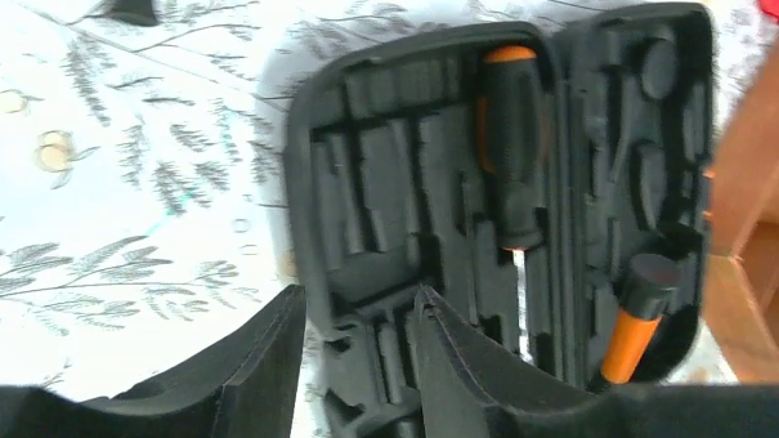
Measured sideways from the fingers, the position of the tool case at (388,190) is 1.1 centimeters to the right.
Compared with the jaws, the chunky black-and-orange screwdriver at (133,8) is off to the left.
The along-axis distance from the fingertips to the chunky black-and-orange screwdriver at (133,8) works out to 7.8 centimeters.
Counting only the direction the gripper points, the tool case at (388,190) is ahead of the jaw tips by 6.5 centimeters.
